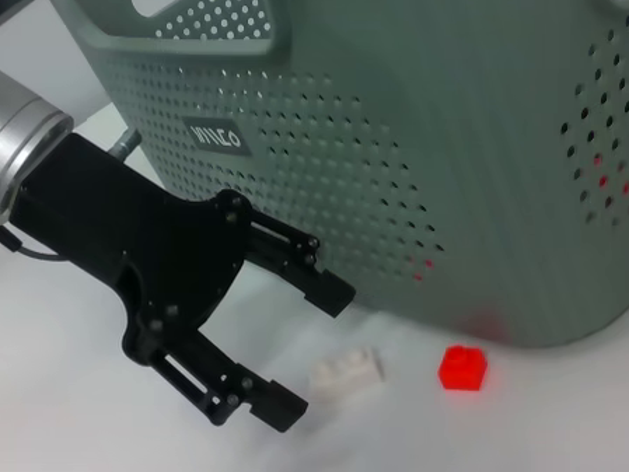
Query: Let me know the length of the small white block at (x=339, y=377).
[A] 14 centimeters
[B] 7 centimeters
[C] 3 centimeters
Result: C
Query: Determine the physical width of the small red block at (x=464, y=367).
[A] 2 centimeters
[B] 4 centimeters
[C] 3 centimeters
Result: A
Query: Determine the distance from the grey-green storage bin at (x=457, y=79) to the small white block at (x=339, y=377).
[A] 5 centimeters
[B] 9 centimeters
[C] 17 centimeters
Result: C
